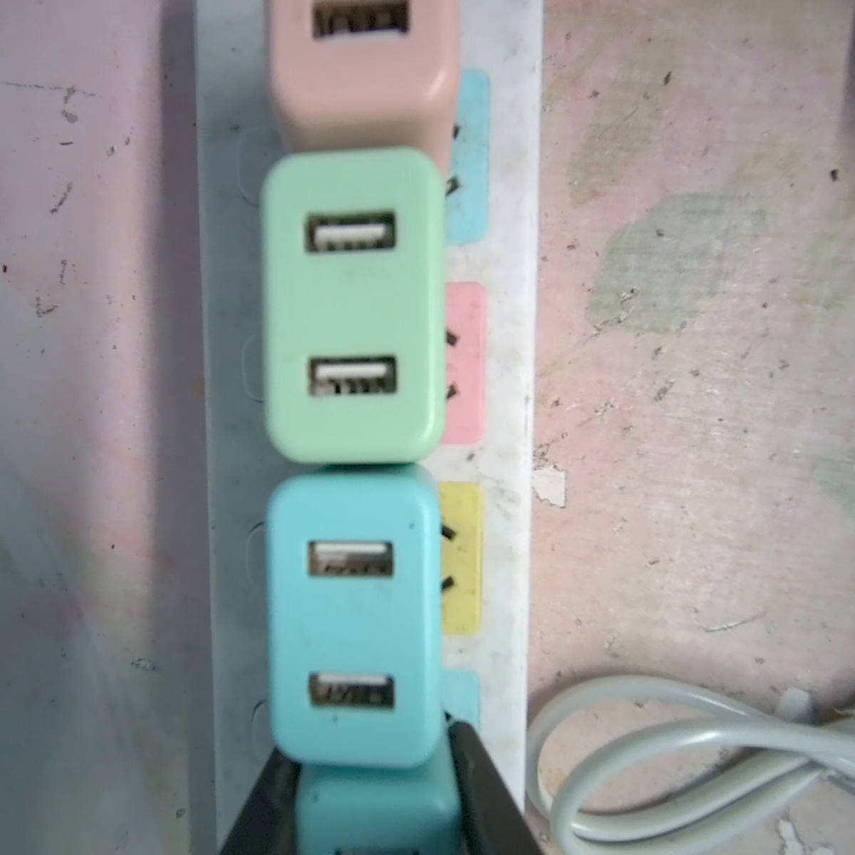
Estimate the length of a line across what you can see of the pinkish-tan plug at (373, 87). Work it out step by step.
Actual size ≈ 2.6 cm
Edges: (270, 87), (458, 87)
Size in pixels = 458 − 270 = 188 px
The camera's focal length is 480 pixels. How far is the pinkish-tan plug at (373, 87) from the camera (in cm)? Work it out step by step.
Depth = focal length × actual size / size in pixels = 480 × 2.6 / 188 = 6.6 cm
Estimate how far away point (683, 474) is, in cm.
13.4
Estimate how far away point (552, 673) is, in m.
0.141
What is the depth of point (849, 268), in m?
0.127
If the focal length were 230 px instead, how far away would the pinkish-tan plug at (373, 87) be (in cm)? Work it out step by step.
Depth = focal length × actual size / size in pixels = 230 × 2.6 / 188 = 3.2 cm
